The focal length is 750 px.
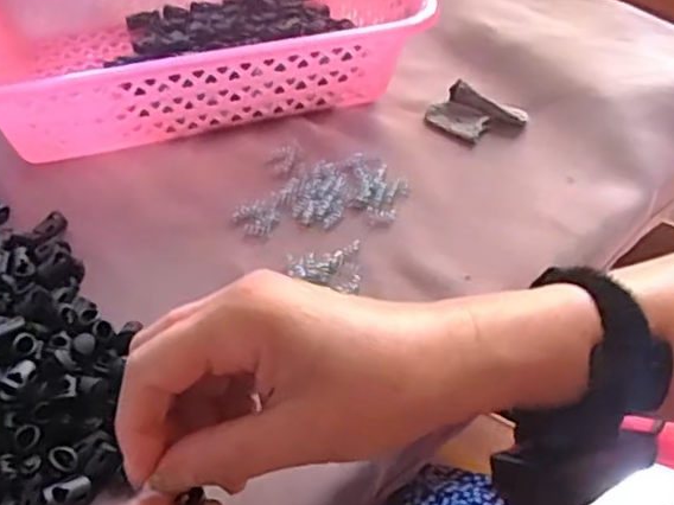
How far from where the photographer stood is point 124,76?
43.8 centimetres

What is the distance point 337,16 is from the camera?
0.616 m

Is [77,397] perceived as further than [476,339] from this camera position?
Yes

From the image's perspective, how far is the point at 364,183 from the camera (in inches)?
18.75

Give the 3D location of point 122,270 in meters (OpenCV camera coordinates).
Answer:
(-0.122, 0.011, 0.420)

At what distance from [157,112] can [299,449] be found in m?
0.294

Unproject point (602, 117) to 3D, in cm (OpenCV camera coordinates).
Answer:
(17.7, -9.0, 51.2)

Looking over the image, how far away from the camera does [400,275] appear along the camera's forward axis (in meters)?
0.426

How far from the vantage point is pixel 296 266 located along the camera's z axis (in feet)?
1.393

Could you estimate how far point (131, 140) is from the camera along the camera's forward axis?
489mm

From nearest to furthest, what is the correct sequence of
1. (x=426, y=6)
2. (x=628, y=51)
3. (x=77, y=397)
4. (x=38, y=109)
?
(x=77, y=397), (x=38, y=109), (x=426, y=6), (x=628, y=51)

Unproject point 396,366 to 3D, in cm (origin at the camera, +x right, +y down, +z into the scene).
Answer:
(2.0, 3.9, 25.1)

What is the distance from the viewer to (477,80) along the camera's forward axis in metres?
0.565

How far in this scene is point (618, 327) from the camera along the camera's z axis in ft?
0.941

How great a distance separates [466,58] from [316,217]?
0.678 ft

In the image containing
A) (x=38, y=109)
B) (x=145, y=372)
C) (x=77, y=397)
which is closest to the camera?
(x=145, y=372)

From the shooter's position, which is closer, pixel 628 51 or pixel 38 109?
pixel 38 109

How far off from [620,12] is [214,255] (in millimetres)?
416

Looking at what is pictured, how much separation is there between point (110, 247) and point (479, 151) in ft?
0.816

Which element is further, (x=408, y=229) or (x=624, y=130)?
(x=624, y=130)

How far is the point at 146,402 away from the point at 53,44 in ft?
1.391

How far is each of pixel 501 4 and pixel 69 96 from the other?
359 mm

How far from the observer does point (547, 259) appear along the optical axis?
43.9 cm
